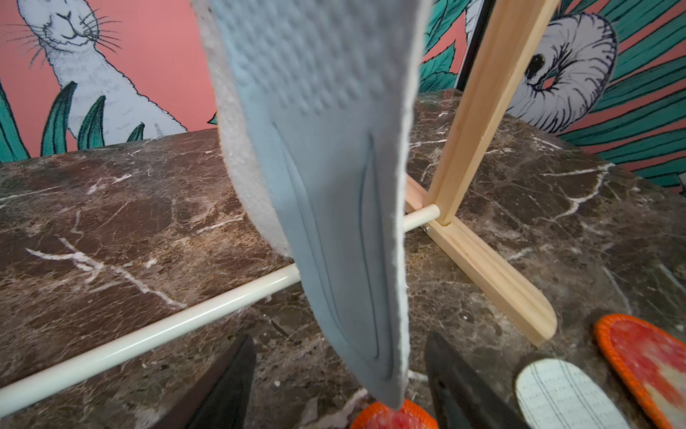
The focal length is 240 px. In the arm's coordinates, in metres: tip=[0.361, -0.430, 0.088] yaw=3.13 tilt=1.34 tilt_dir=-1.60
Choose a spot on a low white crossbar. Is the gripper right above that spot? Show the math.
Low white crossbar: at (148, 338)
Spot straight below the gripper: (331, 398)
Gap right in the image ~ -0.109 m
Gap up in the image ~ 0.022 m
Image right, in the arm's axes = (cos(yaw), sin(yaw)) = (cos(3.13), sin(3.13)) = (-1.000, 0.012)
Image up, in the arm's axes = (-sin(yaw), cos(yaw)) = (-0.012, -1.000)
Move = gap right * image right + gap up * image up = -0.109 * (-1.000, 0.012) + 0.022 * (-0.012, -1.000) = (0.109, -0.023) m
Goal = tip + move = (0.361, -0.430) + (0.109, -0.023) = (0.470, -0.453) m
Distance to move = sqrt(0.109**2 + (-0.023)**2) = 0.111 m
Lined up (within 0.02 m)? 0.111 >= 0.02, so no
